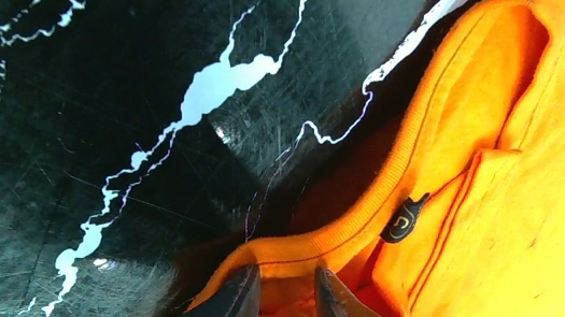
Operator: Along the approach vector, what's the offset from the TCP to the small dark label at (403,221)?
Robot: Approx. 0.5 inches
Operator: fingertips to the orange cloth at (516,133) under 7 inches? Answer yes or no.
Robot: Yes
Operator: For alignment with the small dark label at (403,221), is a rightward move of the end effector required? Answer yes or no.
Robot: Yes
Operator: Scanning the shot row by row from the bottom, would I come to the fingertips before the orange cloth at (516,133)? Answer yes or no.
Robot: Yes
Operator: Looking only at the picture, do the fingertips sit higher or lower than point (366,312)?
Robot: Higher
